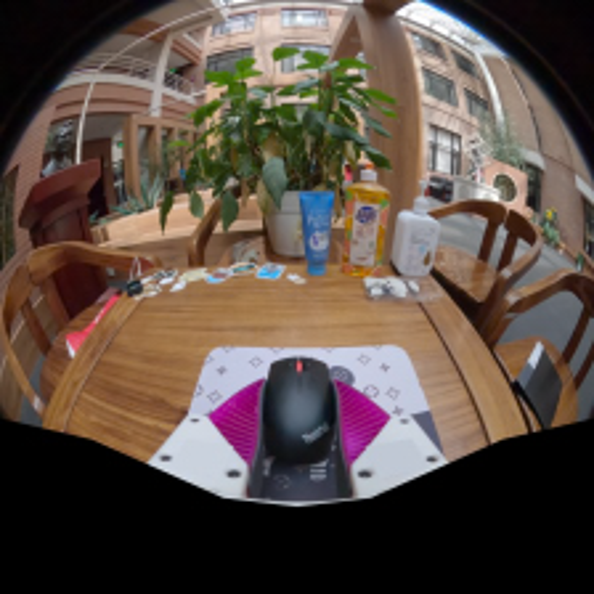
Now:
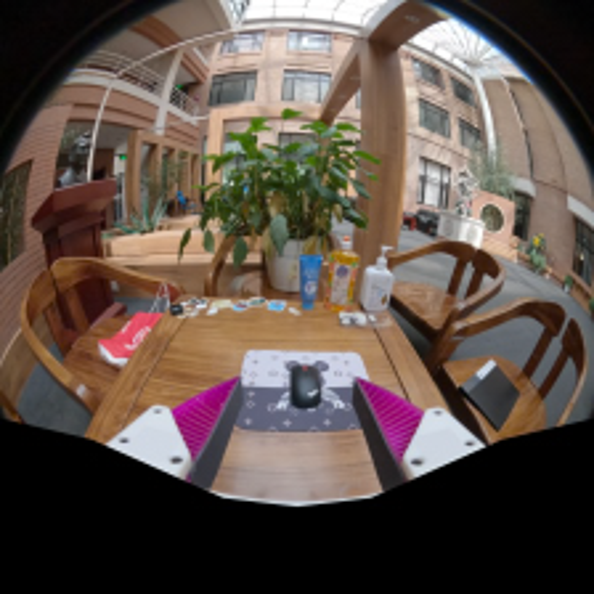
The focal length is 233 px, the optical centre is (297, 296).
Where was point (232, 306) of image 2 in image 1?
[206, 276]
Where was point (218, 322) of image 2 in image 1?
[183, 301]
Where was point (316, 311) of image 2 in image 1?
[330, 278]
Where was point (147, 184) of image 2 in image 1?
[147, 165]
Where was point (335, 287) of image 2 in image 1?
[356, 239]
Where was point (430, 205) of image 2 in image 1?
[443, 172]
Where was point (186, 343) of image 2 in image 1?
[133, 337]
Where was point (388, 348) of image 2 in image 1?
[446, 336]
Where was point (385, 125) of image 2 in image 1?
[394, 77]
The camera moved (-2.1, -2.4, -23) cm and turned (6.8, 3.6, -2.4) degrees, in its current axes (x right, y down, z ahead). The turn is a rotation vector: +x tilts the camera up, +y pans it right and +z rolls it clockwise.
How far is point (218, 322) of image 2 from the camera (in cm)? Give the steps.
In image 1: (183, 301)
Lens distortion: too large to triangulate
Estimated depth ≈ 59.5 cm
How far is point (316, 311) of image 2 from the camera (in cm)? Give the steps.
In image 1: (330, 278)
Lens distortion: small
Corrected for the turn = (330, 278) rotated by (-6.8, -3.6, 2.4) degrees = (315, 307)
Shift in y = 307 − 311 = -4 px, too small to triangulate
Estimated depth ≈ 67.8 cm
